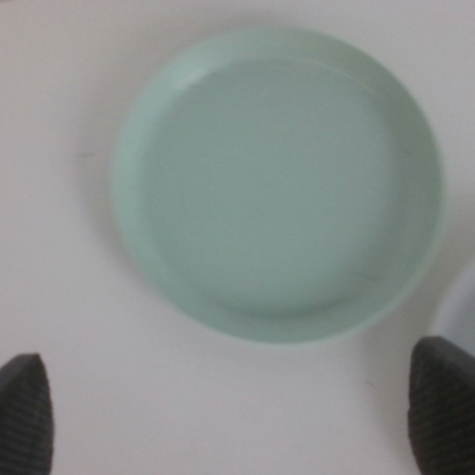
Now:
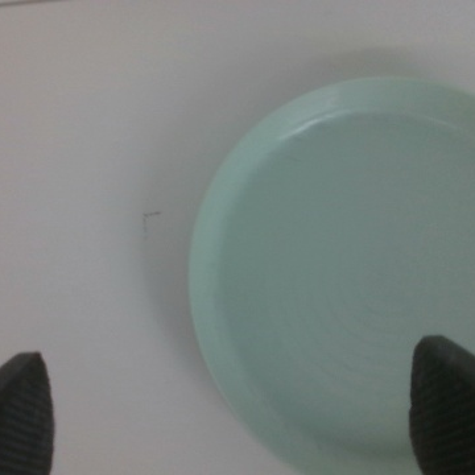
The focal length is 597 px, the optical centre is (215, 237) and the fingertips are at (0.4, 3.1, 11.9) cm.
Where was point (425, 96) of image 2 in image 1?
[290, 40]
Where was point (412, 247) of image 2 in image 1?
[293, 161]
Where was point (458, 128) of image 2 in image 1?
[321, 64]
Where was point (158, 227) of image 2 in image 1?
[93, 164]
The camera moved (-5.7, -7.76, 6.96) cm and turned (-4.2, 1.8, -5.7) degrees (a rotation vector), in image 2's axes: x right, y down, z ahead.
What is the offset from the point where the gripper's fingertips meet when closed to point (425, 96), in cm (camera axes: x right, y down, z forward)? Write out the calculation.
Same point in image 1: (290, 40)
Lens distortion: small
With the camera's turn undone = (290, 40) rotated by (4.2, -1.8, 5.7) degrees = (295, -1)
Parallax in x = 295 - 425 = -130 px
Pixels from centre = 295 - 215 = 80 px
Depth = (focal length · move right - pixels from centre · move ahead) / parallax = (597 · (-5.7) - 80 · 6.96) / (-130) = (-3402.9 - 556.8) / (-130) = -3959.7 / (-130) = 30.5 cm
Right of the camera = (x - centre x) · depth / focal length = (425 - 215) · 30.5 / 597 = 10.7 cm
Down from the camera = (y - centre y) · depth / focal length = (96 - 237) · 30.5 / 597 = -7.2 cm
Offset = (right, down, depth) - fingertips = (10.7, -7.2, 30.5) - (0.4, 3.1, 11.9) = (10.3, -10.3, 18.6) cm
Would the fingertips close on that exact spot? no
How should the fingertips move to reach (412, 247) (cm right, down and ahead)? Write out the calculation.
Same point in image 1: (293, 161)
Lens distortion: small
With the camera's turn undone = (293, 161) rotated by (4.2, -1.8, 5.7) degrees = (284, 124)
Parallax in x = 284 - 412 = -128 px
Pixels from centre = 284 - 215 = 69 px
Depth = (focal length · move right - pixels from centre · move ahead) / parallax = (597 · (-5.7) - 69 · 6.96) / (-128) = (-3402.9 - 480.24) / (-128) = -3883.14 / (-128) = 30.3 cm
Right of the camera = (x - centre x) · depth / focal length = (412 - 215) · 30.3 / 597 = 10.0 cm
Down from the camera = (y - centre y) · depth / focal length = (247 - 237) · 30.3 / 597 = 0.5 cm
Offset = (right, down, depth) - fingertips = (10.0, 0.5, 30.3) - (0.4, 3.1, 11.9) = (9.6, -2.6, 18.4) cm
Would the fingertips close on that exact spot? no
